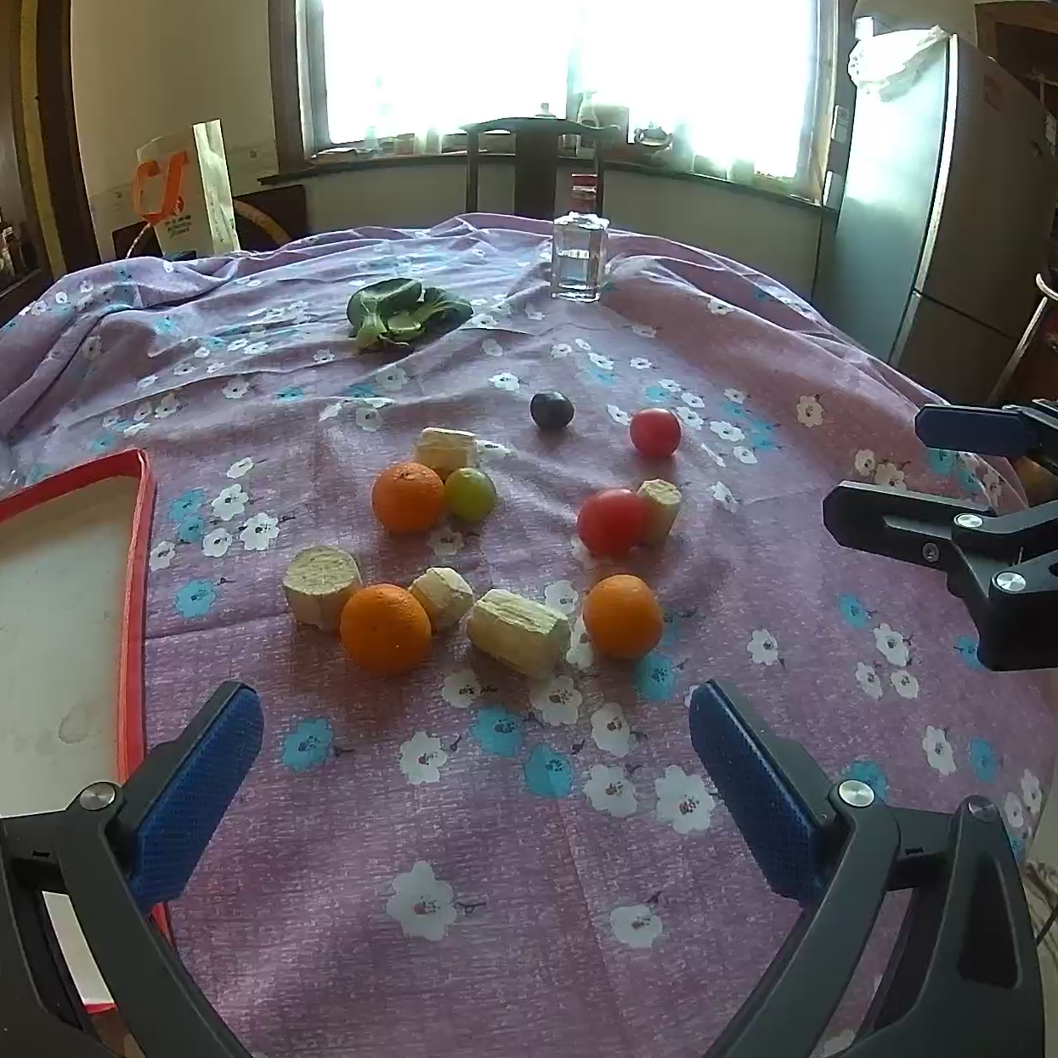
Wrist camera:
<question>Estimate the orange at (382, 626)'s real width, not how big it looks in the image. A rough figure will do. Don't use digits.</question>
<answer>four centimetres</answer>
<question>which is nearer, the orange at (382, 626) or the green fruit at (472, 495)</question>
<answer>the orange</answer>
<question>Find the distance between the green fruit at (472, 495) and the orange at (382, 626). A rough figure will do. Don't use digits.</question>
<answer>nine centimetres</answer>
